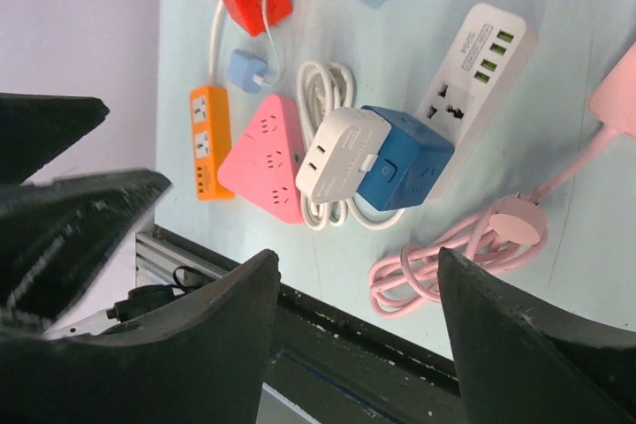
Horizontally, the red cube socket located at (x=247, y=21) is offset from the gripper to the left.
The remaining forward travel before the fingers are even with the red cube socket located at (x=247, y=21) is 35.3 cm.
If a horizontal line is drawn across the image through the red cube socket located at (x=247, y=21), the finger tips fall below it.
